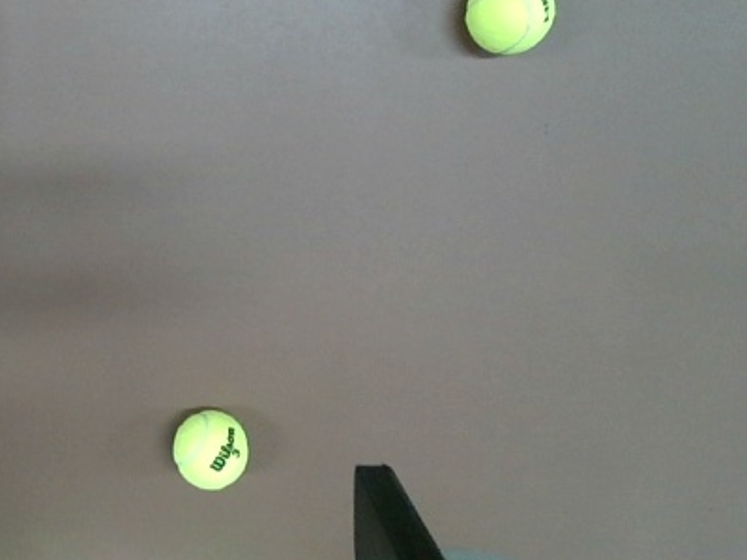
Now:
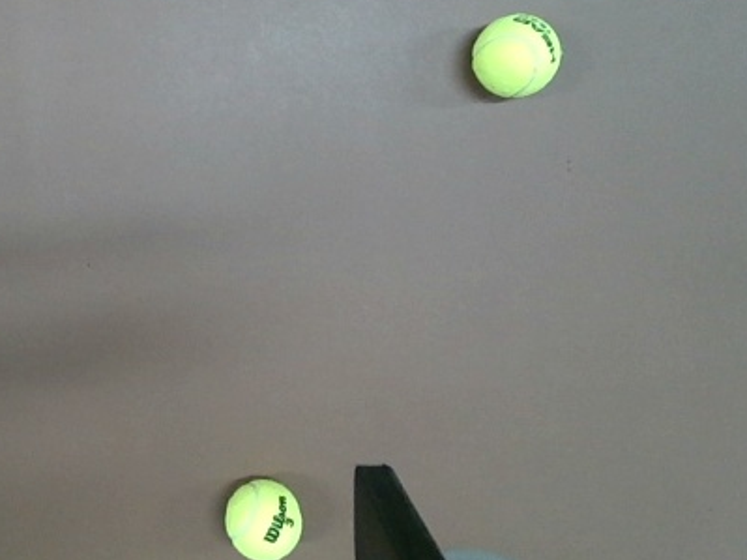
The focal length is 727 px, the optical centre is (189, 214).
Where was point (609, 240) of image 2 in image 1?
[576, 206]
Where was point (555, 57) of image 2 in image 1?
[548, 16]
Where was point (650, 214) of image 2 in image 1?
[618, 184]
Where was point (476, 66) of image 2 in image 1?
[469, 19]
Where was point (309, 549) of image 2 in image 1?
[254, 479]
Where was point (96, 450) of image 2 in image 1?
[51, 370]
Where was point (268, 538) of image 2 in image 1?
[214, 466]
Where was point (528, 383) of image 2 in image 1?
[481, 338]
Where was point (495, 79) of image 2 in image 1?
[486, 34]
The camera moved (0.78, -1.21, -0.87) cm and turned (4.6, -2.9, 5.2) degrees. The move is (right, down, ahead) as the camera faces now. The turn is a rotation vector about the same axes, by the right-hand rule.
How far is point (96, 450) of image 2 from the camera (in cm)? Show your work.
Match in image 1: (51, 370)
Lens distortion: small
Without the rotation = (51, 370) rotated by (-4.6, 2.9, -5.2) degrees = (104, 441)
Disparity in y = 441 − 450 = -9 px, too small to triangulate
Estimated depth ≈ 67.5 cm
